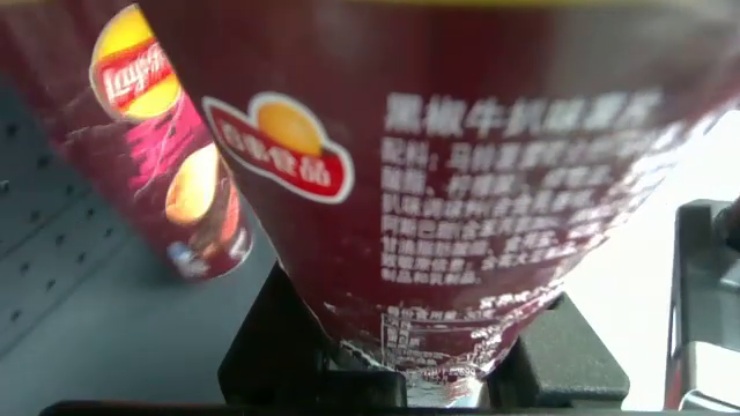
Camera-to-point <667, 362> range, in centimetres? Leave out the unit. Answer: 22.4
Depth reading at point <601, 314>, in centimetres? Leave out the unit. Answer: 24.5
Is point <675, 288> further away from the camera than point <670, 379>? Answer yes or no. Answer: Yes
